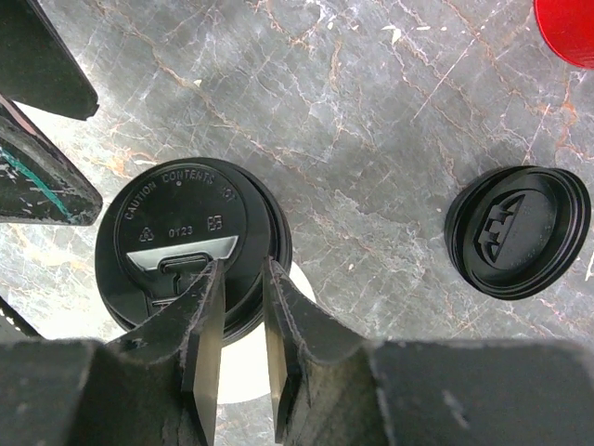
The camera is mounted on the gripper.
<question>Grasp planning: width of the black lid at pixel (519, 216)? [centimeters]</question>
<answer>9.5 centimeters</answer>
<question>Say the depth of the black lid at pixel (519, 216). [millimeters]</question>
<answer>270 millimeters</answer>
